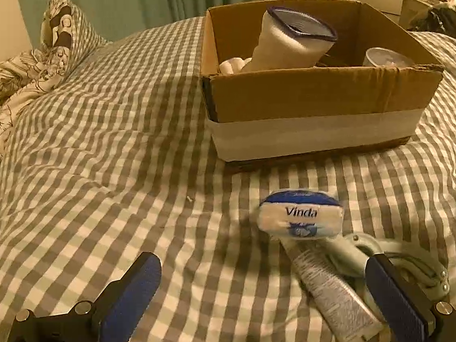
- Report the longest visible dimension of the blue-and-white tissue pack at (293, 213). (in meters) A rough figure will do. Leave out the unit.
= 0.05
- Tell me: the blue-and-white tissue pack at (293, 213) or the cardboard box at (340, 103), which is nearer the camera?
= blue-and-white tissue pack
